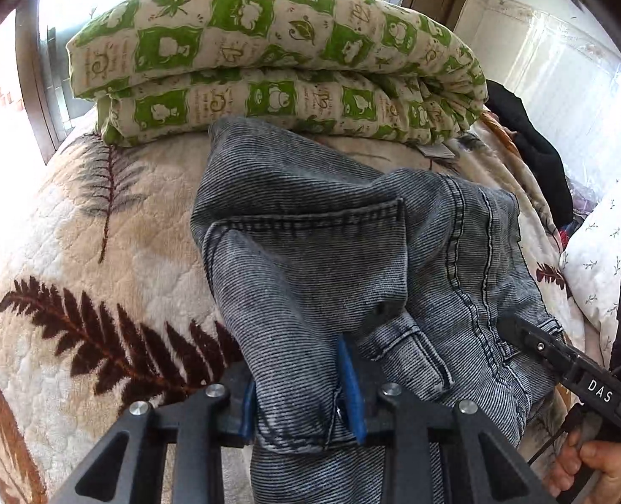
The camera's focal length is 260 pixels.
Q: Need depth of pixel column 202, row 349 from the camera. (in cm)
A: Approximately 11.3 cm.
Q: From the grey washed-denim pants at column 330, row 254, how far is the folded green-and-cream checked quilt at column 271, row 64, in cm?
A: Just about 17.2 cm.
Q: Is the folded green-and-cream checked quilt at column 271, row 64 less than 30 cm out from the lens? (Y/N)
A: Y
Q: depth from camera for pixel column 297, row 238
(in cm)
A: It's roughly 11.4 cm from the lens.
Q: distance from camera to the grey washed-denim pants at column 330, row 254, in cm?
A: Roughly 11.7 cm from the viewpoint.
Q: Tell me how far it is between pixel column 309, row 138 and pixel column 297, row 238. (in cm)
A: Just about 16.2 cm.
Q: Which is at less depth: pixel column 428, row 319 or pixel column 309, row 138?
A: It's pixel column 428, row 319.
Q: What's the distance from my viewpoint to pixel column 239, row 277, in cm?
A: I'd estimate 9.6 cm.
